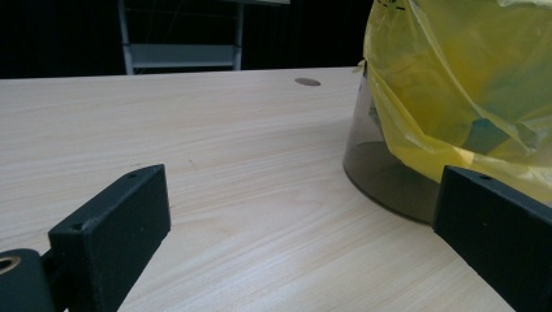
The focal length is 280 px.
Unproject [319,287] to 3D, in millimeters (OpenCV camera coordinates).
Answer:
(26, 79, 169)

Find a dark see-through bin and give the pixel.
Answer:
(384, 176)

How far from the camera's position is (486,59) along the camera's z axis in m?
0.166

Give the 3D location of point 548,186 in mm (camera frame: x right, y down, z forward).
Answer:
(174, 19, 179)

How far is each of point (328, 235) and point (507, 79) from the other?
0.148m

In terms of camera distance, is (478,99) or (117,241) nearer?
(117,241)

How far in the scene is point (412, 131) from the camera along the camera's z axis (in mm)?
193

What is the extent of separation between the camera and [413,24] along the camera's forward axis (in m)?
0.177

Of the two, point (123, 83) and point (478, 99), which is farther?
point (123, 83)

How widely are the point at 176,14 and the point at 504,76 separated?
2113 millimetres

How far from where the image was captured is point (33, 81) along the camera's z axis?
0.381 meters

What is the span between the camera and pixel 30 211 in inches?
7.53

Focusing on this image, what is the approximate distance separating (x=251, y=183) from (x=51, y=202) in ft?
0.485

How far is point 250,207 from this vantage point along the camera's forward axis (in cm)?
22.1

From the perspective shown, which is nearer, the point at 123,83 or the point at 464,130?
the point at 464,130

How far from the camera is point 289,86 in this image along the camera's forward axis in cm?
49.5

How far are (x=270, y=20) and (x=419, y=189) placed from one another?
2.437 meters

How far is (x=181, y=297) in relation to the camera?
154 millimetres
